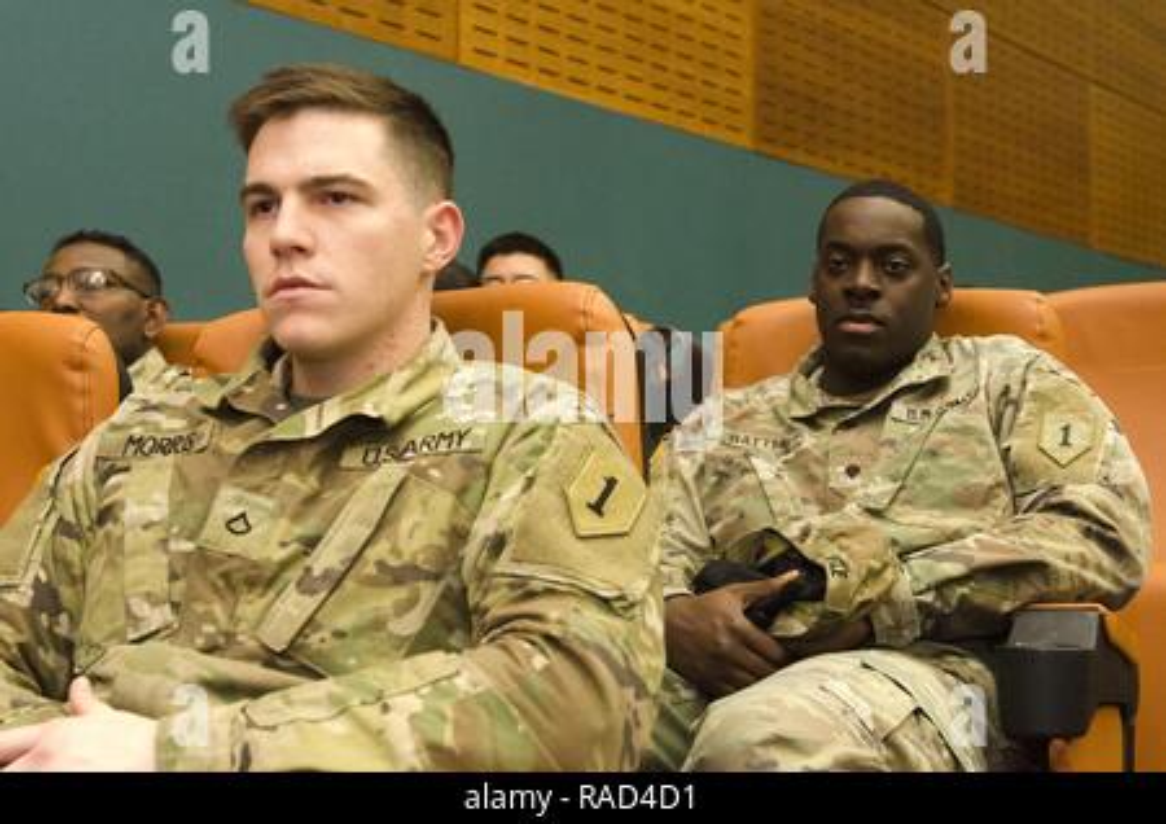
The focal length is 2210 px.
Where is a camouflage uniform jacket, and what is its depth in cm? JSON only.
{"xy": [915, 493], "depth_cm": 262.2}
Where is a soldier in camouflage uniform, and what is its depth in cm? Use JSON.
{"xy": [884, 524], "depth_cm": 255.9}
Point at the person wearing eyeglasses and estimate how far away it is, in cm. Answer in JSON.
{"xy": [110, 296], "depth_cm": 357.5}
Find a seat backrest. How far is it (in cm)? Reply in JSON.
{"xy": [506, 335], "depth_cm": 244.9}
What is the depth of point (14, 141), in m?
3.67
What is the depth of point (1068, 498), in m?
2.46
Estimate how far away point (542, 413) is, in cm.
213.2
